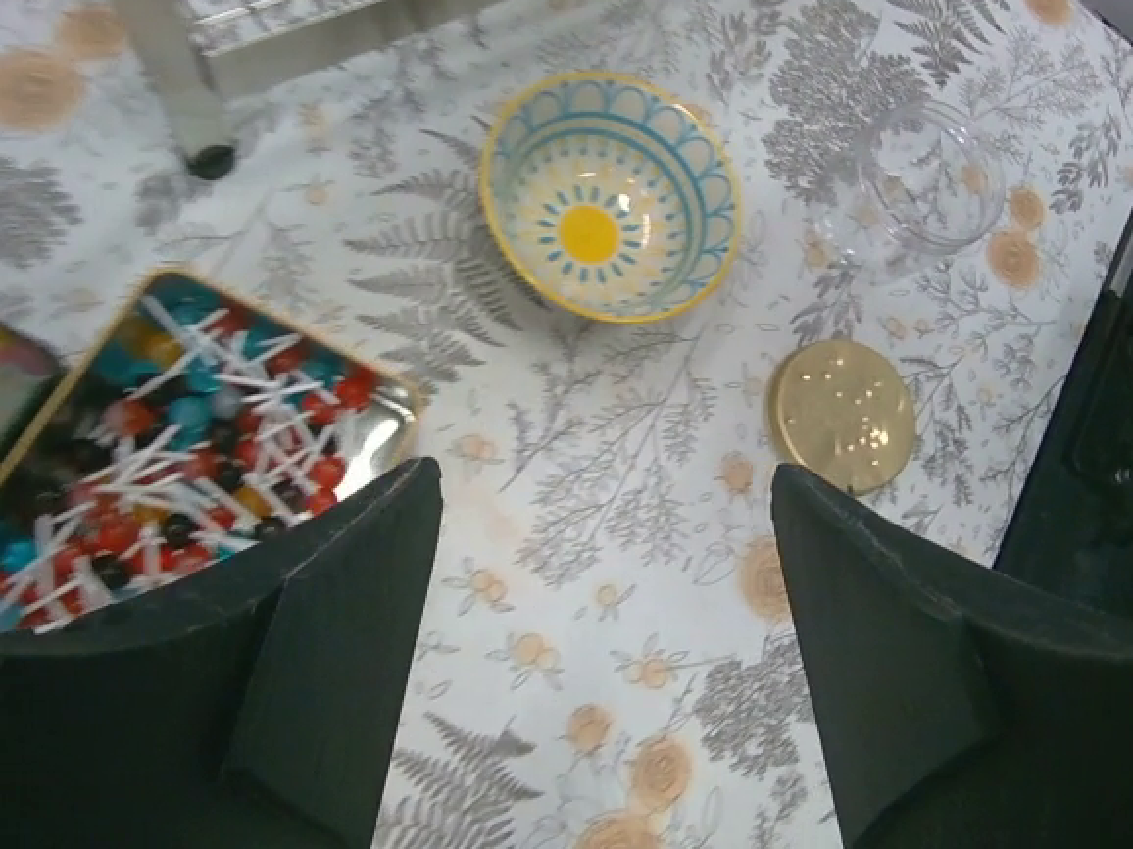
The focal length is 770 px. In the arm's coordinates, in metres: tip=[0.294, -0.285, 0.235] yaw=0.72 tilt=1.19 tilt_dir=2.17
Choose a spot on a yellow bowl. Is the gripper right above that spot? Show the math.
Yellow bowl: at (608, 187)
Going straight down, the gripper lands at: (472, 558)
Gap right in the image ≈ 0.057 m
Gap up in the image ≈ 0.186 m
Image right, in the arm's axes = (cos(yaw), sin(yaw)) = (cos(0.72), sin(0.72)) = (0.752, 0.659)
Image up, in the arm's axes = (-sin(yaw), cos(yaw)) = (-0.659, 0.752)
Move = gap right · image right + gap up · image up = 0.057 · (0.752, 0.659) + 0.186 · (-0.659, 0.752) = (-0.080, 0.177) m
Target = tip + move = (0.294, -0.285) + (-0.080, 0.177) = (0.214, -0.108) m
Distance to move = √((-0.080)² + 0.177²) = 0.194 m
Lined up (within 0.02 m)? 0.194 ≥ 0.02, so no
